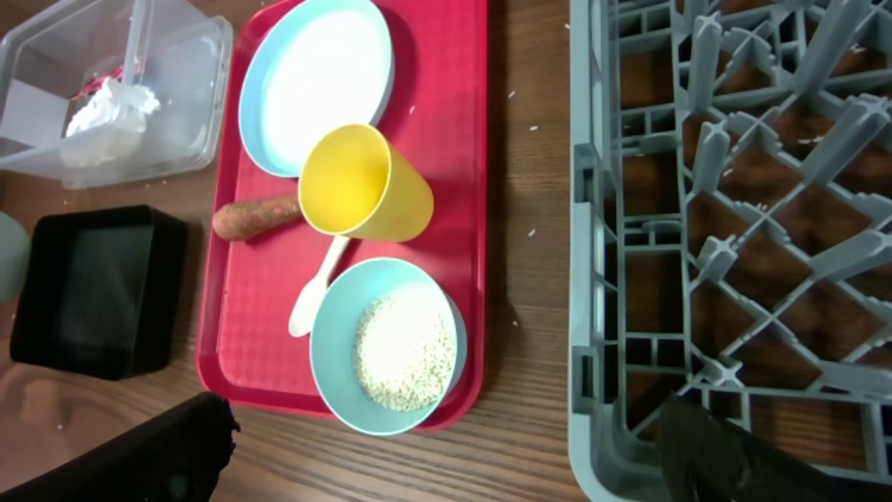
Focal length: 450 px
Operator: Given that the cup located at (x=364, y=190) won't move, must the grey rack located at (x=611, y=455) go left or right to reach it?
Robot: left
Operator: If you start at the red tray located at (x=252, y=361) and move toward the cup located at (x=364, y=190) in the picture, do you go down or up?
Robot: up
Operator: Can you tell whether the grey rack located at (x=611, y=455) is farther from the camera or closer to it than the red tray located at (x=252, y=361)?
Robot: closer
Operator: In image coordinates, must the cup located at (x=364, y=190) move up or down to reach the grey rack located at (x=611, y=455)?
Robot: down
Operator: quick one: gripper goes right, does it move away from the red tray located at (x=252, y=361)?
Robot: yes
